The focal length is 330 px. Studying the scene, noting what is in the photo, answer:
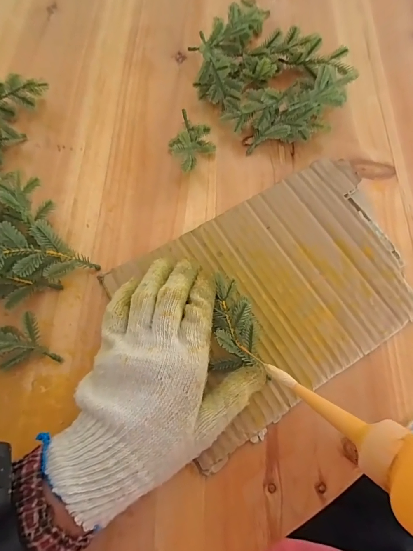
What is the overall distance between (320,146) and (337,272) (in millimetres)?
152

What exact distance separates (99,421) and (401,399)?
22.5cm

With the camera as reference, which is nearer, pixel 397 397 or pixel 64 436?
pixel 64 436

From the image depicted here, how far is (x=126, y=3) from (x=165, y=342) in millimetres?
458

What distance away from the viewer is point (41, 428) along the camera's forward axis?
0.243 m

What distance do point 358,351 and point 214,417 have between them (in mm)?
131

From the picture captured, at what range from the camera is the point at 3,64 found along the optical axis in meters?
0.375

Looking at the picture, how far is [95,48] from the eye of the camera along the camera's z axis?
0.397 metres

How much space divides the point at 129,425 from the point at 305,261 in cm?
19.3

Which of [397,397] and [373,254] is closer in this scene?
[397,397]

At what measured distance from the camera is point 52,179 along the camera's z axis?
32.1cm

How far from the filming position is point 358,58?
410mm

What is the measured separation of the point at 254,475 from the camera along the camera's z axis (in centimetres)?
23.5

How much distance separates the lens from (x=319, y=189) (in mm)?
315

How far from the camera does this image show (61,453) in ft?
0.636

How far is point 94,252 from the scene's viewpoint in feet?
0.970

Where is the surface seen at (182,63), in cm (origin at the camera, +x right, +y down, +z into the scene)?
(-2.9, -25.3, 39.4)

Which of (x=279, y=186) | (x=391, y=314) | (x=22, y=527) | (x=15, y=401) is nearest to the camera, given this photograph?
(x=22, y=527)

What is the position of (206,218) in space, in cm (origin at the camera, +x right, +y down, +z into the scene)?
(0.0, -5.4, 31.4)

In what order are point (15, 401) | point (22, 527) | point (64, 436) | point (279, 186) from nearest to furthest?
point (22, 527) → point (64, 436) → point (15, 401) → point (279, 186)

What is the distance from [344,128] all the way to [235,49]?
158 mm

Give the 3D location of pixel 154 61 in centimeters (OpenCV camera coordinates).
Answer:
(-6.2, -25.4, 39.2)

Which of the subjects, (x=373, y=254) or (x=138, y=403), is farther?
(x=373, y=254)
